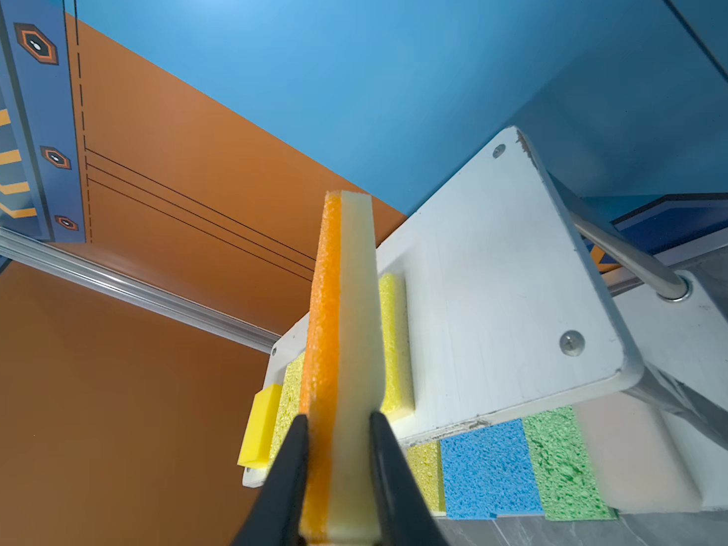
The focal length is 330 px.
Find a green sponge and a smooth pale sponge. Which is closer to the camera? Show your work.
Green sponge: pixel (573, 501), depth ≈ 35.4 cm
Smooth pale sponge: pixel (341, 383), depth ≈ 9.5 cm
Compare the depths: 9.5 < 35.4
Answer: smooth pale sponge
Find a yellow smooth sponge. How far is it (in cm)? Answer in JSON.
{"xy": [424, 455], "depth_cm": 55.1}
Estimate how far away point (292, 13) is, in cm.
32.2
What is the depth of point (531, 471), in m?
0.402
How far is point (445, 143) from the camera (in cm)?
40.0
